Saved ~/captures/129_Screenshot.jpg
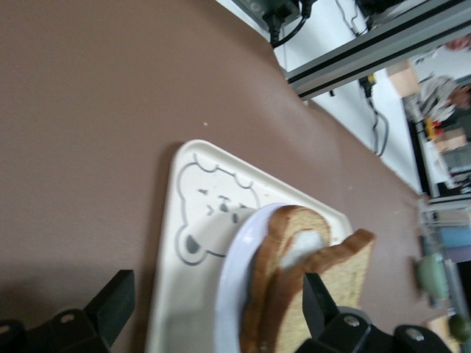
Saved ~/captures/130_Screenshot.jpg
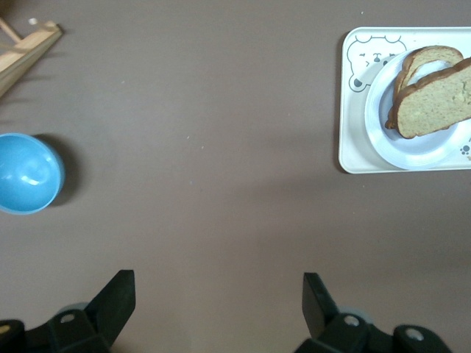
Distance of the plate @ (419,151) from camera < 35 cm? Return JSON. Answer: {"estimate": false}
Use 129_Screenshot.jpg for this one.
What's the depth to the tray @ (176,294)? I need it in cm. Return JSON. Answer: {"estimate_cm": 22.3}
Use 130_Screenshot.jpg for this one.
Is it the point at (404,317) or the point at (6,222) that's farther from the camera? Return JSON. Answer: {"estimate": "point at (404,317)"}
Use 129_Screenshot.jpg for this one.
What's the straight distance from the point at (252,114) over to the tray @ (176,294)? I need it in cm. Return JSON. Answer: {"estimate_cm": 23.5}
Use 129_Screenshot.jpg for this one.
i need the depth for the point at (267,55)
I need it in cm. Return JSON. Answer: {"estimate_cm": 43.1}
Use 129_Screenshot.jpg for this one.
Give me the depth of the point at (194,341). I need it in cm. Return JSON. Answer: {"estimate_cm": 22.6}
